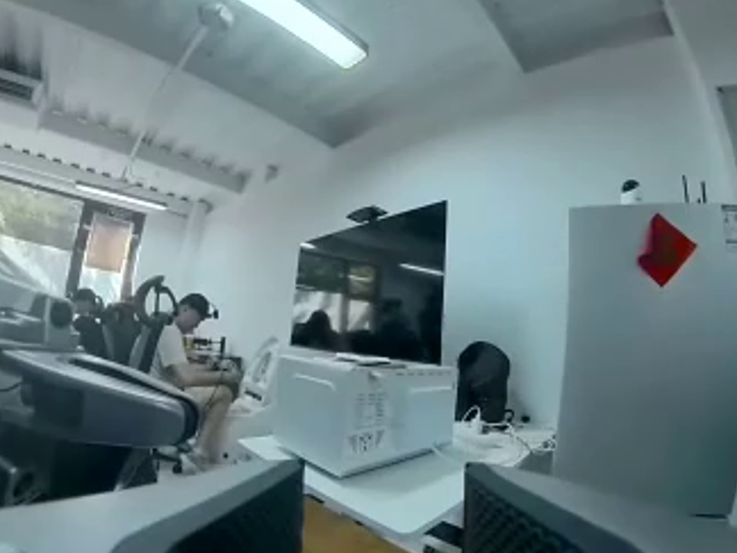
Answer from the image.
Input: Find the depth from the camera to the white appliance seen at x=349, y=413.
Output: About 71.8 centimetres.
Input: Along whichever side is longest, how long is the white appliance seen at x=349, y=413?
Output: About 50.0 centimetres.
